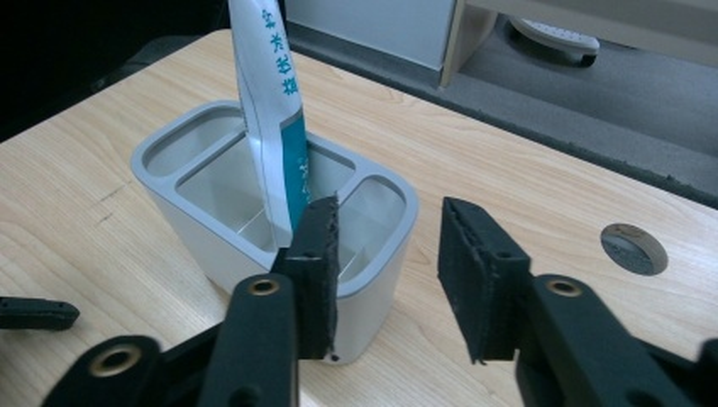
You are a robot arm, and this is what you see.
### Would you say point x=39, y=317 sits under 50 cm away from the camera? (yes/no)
Yes

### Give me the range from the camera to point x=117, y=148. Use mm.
In this image, the depth of point x=117, y=148 is roughly 362 mm.

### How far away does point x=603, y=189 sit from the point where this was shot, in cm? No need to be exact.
The z-distance from the camera to point x=603, y=189 is 34 cm.

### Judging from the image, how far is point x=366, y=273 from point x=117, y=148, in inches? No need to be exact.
Point x=117, y=148 lies at a distance from point x=366, y=273 of about 13 in.

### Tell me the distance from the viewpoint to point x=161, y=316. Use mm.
In this image, the depth of point x=161, y=316 is roughly 254 mm.

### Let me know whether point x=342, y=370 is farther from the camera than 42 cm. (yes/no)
No

